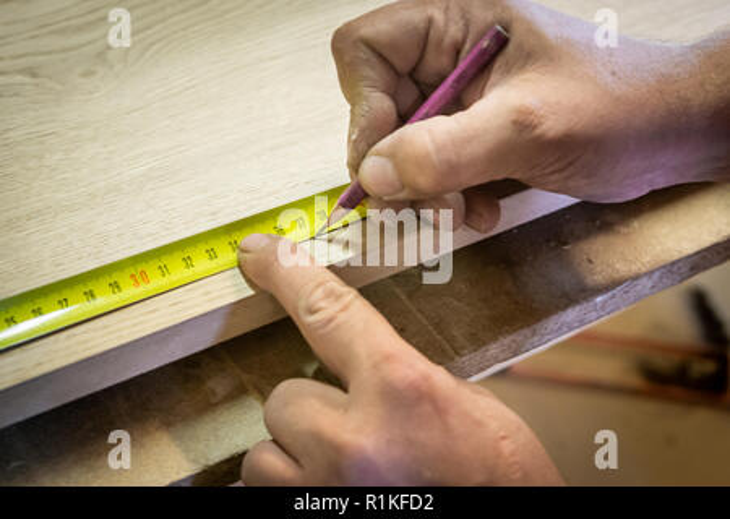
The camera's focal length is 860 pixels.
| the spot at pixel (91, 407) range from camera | 320 mm |
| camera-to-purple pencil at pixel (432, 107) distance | 316 mm |
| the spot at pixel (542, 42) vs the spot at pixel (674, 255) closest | the spot at pixel (542, 42) |
